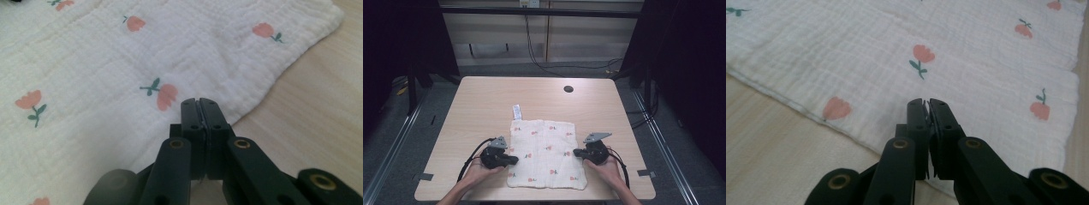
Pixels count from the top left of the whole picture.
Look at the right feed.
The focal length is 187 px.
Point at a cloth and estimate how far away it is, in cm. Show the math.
Pixel: (966, 55)
Edges: (753, 87), (1077, 87)
Size in the image = 1077 - 753 = 324 px
Physical size ≈ 24.2 cm
Depth = focal length · physical size / size in the image = 187 · 24.2 / 324 = 14.0 cm
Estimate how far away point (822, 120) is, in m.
0.106
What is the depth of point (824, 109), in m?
0.109
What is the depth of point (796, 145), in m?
0.098
